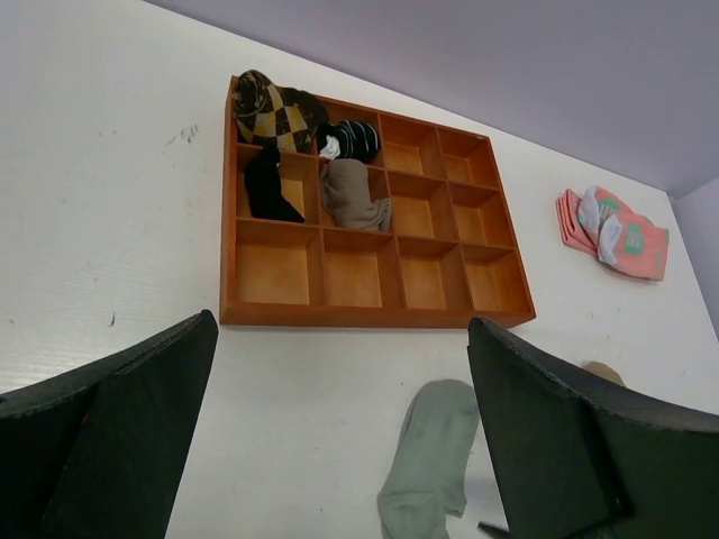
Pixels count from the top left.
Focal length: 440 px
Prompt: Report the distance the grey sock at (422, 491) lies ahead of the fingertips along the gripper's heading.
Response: 25 millimetres

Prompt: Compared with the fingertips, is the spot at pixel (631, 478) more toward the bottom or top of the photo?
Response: Bottom

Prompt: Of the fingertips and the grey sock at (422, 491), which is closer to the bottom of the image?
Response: The grey sock at (422, 491)

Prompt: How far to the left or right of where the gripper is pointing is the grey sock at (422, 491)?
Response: Right: 68 millimetres

